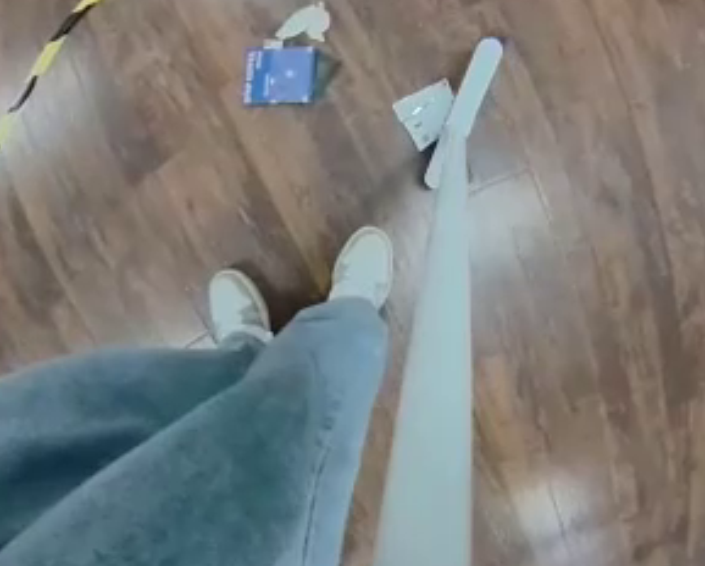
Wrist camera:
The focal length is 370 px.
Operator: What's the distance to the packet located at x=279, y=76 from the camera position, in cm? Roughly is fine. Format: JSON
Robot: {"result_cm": 64}
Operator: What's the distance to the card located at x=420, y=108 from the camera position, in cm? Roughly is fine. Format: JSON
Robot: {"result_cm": 63}
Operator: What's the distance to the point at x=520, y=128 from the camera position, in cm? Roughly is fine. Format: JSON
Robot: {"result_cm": 61}
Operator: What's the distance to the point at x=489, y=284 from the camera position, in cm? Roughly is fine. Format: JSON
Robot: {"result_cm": 65}
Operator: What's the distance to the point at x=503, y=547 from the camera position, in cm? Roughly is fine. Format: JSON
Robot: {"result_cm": 73}
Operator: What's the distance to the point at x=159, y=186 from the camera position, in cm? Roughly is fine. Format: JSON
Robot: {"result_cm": 69}
